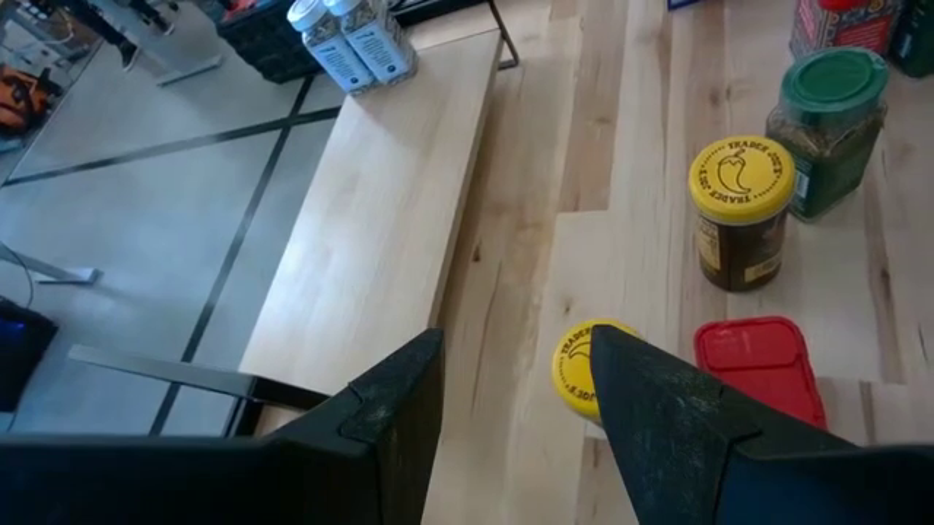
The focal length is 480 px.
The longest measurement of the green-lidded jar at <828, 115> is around 4.1 in.
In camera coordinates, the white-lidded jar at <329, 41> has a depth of 19.5 in.
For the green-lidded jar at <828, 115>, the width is 2.4 in.
